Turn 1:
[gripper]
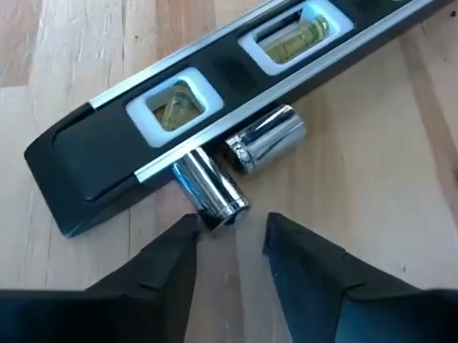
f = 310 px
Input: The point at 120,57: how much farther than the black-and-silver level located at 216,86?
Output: About 2.0 cm.
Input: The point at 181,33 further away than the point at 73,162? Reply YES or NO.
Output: YES.
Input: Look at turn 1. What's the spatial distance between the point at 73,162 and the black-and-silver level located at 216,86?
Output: About 5.8 cm.
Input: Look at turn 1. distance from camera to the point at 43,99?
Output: About 12.7 cm.
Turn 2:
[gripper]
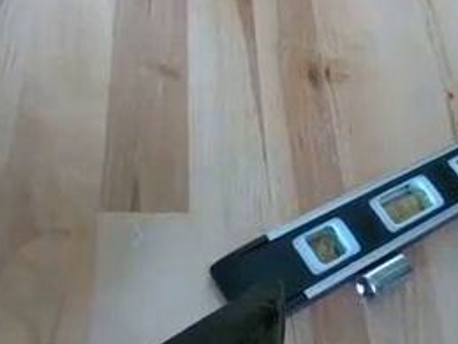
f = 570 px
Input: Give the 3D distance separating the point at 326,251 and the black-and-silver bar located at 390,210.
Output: About 4.7 cm.
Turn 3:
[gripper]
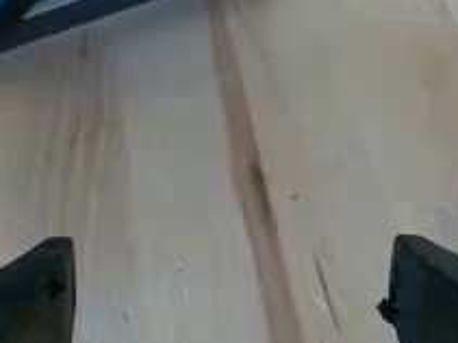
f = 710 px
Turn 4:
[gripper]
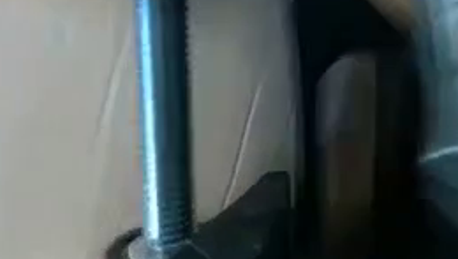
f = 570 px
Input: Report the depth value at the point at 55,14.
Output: About 11.6 cm.
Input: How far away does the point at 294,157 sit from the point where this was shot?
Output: About 11.3 cm.
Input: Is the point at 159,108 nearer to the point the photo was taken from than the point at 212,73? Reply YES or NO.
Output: YES.
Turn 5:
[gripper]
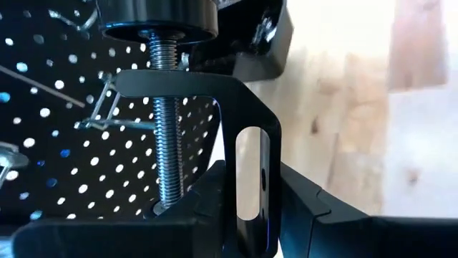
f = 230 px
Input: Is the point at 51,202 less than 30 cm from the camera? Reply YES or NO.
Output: YES.
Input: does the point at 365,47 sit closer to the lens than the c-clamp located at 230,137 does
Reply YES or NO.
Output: NO.
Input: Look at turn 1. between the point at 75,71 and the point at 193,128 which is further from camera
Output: The point at 75,71.
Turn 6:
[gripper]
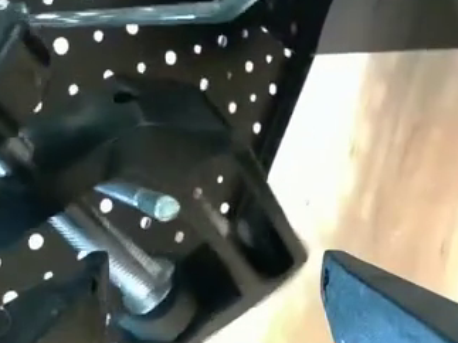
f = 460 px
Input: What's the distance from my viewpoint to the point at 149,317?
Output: About 13.2 cm.
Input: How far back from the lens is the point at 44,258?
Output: About 18.3 cm.
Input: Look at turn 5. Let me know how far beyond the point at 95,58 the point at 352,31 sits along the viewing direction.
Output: About 8.4 cm.
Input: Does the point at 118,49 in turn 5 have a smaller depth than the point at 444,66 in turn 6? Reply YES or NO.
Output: YES.
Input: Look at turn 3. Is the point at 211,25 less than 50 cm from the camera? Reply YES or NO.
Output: YES.
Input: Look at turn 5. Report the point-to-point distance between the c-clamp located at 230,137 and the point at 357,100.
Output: About 22.1 cm.
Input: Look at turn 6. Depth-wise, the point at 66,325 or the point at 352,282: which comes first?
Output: The point at 66,325.
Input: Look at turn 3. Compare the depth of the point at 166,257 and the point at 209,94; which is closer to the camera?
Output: The point at 166,257.
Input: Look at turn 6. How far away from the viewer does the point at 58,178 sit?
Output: About 11.0 cm.
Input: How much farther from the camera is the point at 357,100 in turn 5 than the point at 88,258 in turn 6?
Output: 15.5 cm.
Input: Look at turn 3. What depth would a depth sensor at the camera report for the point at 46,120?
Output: About 24.0 cm.
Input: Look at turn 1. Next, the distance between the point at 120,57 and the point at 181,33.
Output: About 3.0 cm.
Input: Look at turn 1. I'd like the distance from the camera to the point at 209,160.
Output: About 10.6 cm.
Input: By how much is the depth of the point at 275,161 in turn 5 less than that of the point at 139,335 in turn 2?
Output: 18.5 cm.
